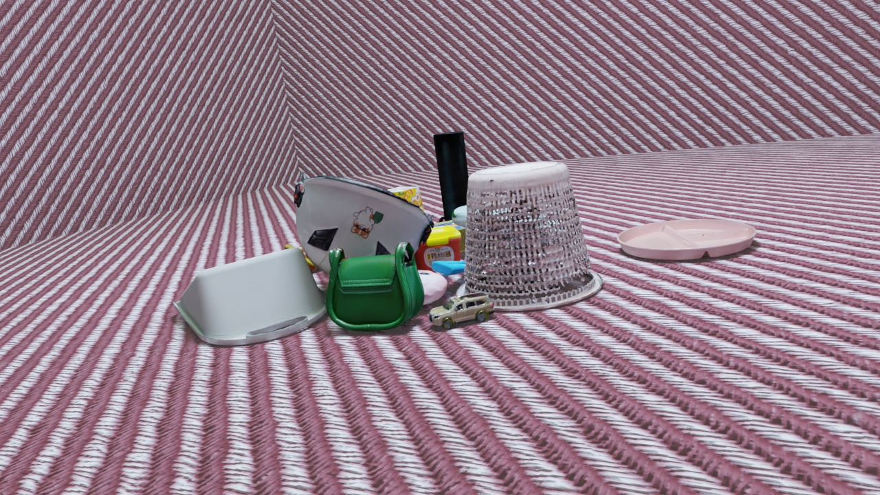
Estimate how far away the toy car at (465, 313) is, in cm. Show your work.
Edge pixels: (428, 318), (493, 303)
True size across the view: about 9.1 cm
Size in the image = sqrt((493 - 428)^2 + (318 - 303)^2) = 67 px
Focal length: about 630 px
Depth = focal length * true size / size in the image = 630 * 9.1 / 67 = 85.6 cm
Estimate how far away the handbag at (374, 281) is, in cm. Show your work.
Edge pixels: (326, 294), (424, 294)
True size across the view: about 13.9 cm
Size in the image = 424 - 326 = 98 px
Depth = focal length * true size / size in the image = 630 * 13.9 / 98 = 89.4 cm
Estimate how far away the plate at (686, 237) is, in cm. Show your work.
Edge pixels: (617, 239), (753, 239)
True size across the view: about 24.1 cm
Size in the image = 753 - 617 = 136 px
Depth = focal length * true size / size in the image = 630 * 24.1 / 136 = 111.6 cm
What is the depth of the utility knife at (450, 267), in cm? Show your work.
Edge pixels: (431, 268), (464, 267)
True size across the view: about 5.7 cm
Size in the image = sqrt((464 - 431)^2 + (268 - 267)^2) = 33 px
Depth = focal length * true size / size in the image = 630 * 5.7 / 33 = 108.8 cm
